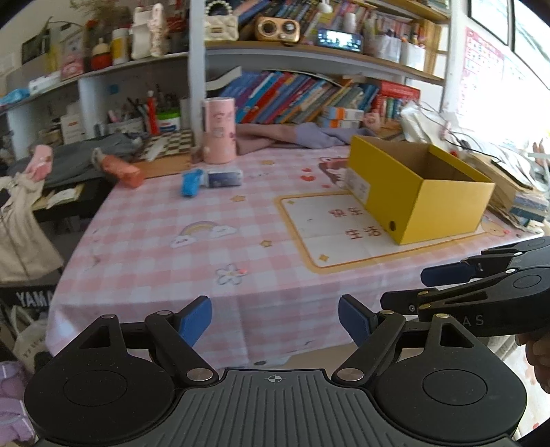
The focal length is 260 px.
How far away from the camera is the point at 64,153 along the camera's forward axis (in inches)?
21.13

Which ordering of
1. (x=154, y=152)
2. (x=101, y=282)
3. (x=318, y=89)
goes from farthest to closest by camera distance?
(x=318, y=89), (x=154, y=152), (x=101, y=282)

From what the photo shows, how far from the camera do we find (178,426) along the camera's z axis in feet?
0.133

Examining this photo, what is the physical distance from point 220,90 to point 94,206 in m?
0.535

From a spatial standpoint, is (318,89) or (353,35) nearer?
(353,35)

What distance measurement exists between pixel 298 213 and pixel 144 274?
0.267 metres

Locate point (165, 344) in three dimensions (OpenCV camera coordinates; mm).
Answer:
(-36, 34, 72)

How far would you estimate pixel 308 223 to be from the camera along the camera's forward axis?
0.417 m

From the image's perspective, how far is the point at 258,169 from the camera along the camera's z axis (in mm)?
591

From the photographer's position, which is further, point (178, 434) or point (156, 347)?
point (156, 347)

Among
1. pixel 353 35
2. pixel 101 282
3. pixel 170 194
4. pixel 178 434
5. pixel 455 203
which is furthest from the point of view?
pixel 353 35

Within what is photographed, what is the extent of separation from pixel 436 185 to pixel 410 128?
48.7cm

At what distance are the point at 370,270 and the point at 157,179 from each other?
0.482m

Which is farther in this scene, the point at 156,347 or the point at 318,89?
the point at 318,89

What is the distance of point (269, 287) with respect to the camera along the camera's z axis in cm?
30.3

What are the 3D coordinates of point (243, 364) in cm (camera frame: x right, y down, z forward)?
(-5.8, 22.3, 40.6)

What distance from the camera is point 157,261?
1.073 ft

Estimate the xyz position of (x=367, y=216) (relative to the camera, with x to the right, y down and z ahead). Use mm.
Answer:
(165, -38, 444)

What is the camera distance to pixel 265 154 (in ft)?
2.235

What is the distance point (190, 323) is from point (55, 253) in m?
0.676

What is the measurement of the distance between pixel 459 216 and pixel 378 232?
16.7cm

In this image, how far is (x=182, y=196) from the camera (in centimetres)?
47.5

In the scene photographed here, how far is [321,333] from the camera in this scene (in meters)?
0.383
